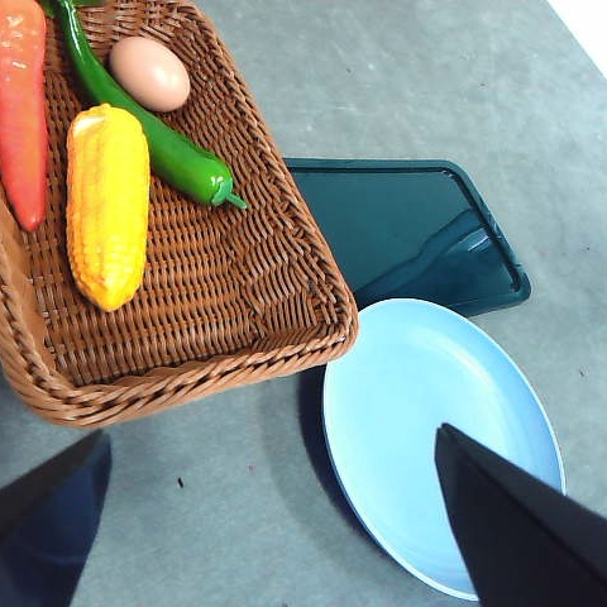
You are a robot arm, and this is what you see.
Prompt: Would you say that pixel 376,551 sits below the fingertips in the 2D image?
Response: yes

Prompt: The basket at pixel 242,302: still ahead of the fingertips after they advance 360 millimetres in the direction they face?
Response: no

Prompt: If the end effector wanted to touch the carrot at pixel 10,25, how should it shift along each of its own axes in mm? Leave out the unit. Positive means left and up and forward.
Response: 151, 105, 257

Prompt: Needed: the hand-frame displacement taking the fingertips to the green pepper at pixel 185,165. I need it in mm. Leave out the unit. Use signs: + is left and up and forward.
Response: 59, 25, 275

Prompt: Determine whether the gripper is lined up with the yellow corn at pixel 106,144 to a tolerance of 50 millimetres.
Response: no

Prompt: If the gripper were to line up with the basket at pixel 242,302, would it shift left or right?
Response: left

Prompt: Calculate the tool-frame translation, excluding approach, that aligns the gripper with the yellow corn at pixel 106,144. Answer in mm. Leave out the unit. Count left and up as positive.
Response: 96, 41

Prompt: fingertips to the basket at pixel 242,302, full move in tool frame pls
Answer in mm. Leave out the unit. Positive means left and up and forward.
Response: 23, -60, 248

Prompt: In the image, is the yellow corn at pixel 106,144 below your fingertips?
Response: no

